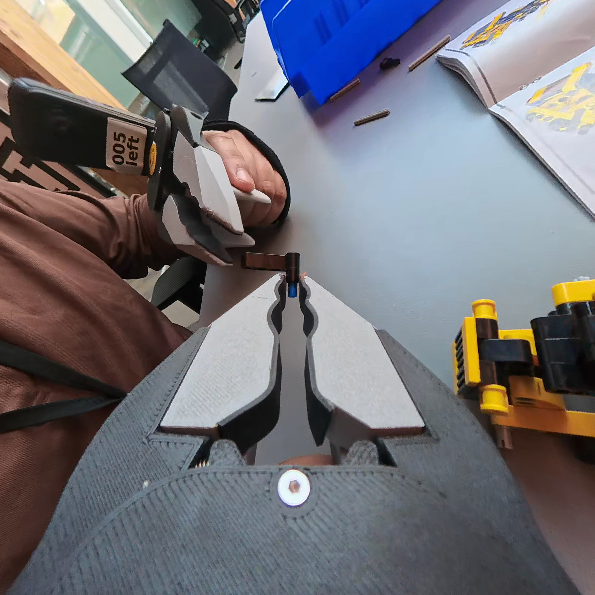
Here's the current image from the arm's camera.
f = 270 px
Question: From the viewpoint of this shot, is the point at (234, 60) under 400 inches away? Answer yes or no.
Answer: yes

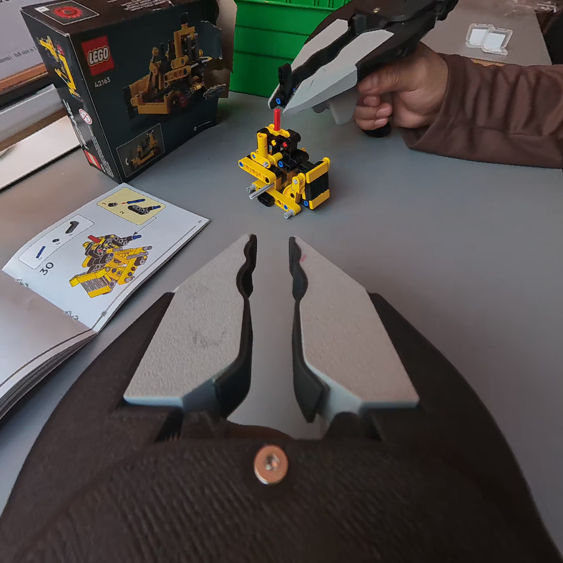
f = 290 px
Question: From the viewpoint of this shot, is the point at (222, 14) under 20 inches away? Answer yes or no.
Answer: yes

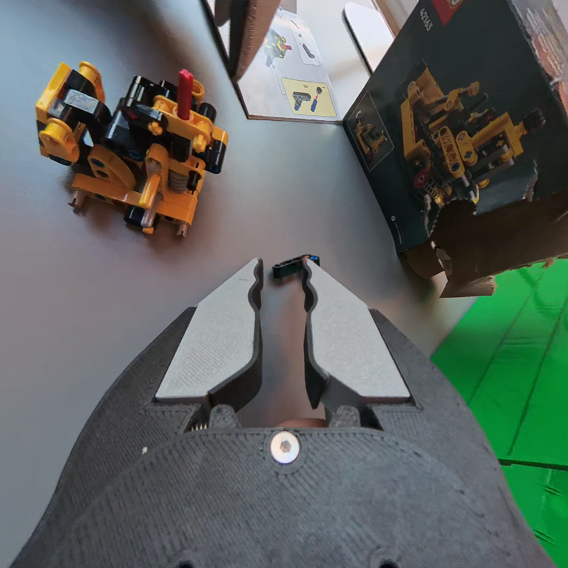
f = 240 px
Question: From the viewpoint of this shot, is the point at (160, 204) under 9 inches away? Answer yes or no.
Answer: yes

